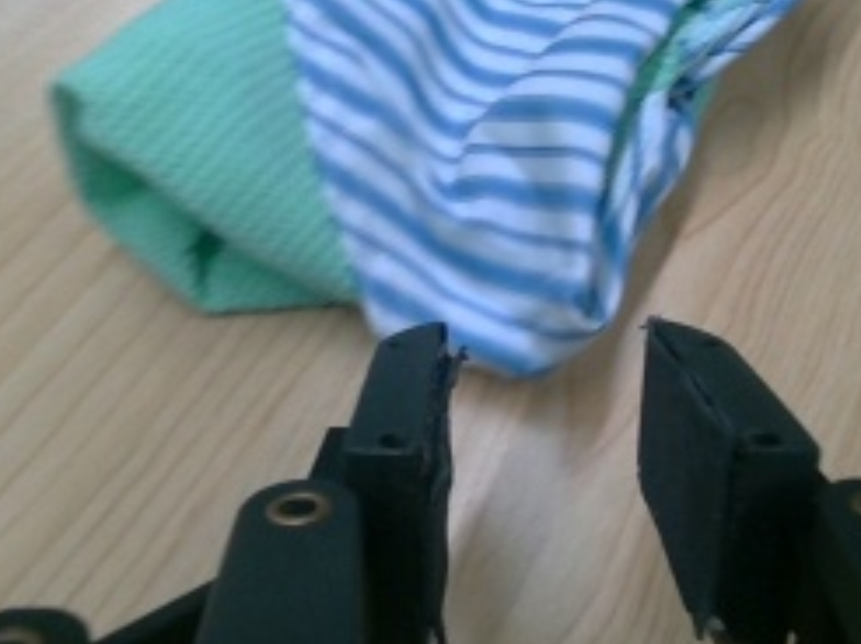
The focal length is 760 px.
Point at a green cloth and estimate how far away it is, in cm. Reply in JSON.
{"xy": [176, 106], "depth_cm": 14.3}
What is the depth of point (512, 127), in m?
0.139
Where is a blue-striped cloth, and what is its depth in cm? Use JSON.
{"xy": [512, 50], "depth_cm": 16.4}
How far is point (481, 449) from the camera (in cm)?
14.0
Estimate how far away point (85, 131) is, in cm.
14.3
